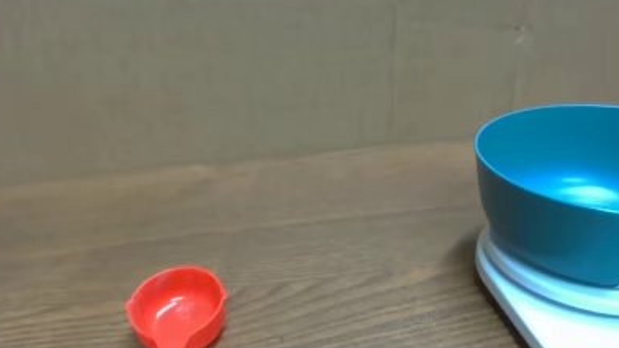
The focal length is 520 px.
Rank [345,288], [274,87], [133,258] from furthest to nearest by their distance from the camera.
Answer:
1. [274,87]
2. [133,258]
3. [345,288]

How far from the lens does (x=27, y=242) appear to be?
473 millimetres

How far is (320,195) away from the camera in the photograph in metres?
0.525

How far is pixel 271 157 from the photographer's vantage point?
2.040ft

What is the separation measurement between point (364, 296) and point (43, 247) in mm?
305

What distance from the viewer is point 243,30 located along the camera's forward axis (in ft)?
1.852

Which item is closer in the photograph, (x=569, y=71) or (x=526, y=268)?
(x=526, y=268)

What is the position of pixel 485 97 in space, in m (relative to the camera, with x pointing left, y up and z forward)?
(-0.207, 0.089, 0.627)

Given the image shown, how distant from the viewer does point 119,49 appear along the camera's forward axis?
0.555m

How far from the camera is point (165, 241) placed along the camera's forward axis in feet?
1.515

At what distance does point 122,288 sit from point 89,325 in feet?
0.145

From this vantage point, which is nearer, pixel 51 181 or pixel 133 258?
pixel 133 258

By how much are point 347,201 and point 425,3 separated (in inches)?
9.36

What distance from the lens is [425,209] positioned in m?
0.485

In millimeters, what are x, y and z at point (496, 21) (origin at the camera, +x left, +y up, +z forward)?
(-206, 168, 595)

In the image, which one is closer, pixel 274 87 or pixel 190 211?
pixel 190 211

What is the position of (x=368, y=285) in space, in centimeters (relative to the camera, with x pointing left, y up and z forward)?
(-4.4, -8.5, 38.7)

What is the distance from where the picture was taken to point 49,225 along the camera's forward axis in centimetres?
50.3

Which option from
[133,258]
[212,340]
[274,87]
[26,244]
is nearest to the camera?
[212,340]

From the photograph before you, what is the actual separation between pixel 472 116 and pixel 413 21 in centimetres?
13.7

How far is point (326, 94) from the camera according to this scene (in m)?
0.603

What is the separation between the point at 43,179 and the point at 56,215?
10.4 centimetres

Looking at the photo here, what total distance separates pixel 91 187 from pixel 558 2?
561mm
